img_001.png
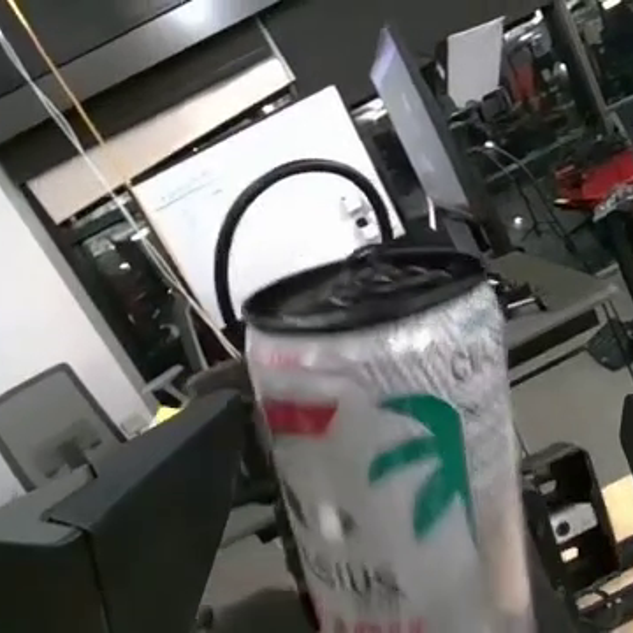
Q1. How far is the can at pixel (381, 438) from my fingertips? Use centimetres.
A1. 1.4 cm

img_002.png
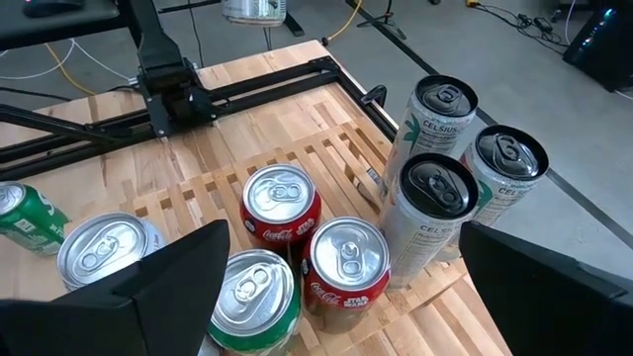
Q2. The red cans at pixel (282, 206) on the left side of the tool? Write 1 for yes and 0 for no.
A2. 1

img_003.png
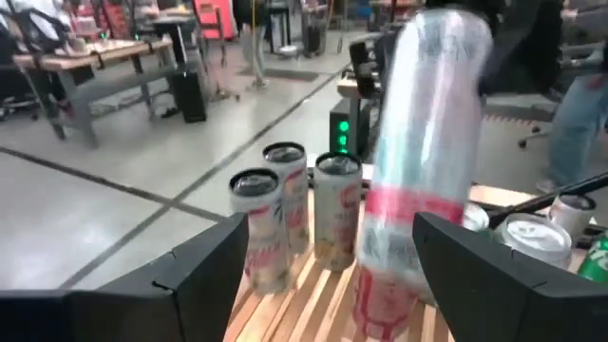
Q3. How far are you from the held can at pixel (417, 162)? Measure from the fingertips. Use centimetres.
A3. 7.5 cm

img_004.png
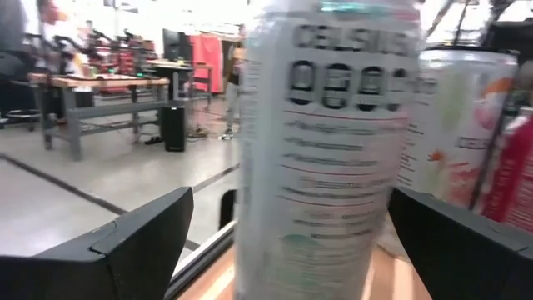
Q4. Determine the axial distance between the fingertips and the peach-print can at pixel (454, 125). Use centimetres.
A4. 6.9 cm

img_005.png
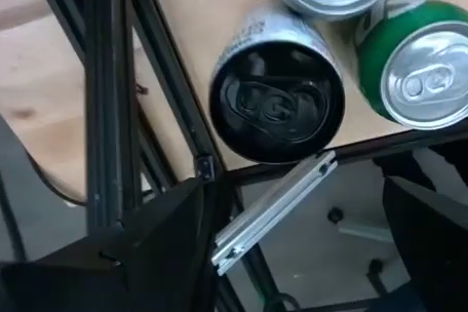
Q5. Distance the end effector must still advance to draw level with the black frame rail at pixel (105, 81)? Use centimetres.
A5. 8.9 cm

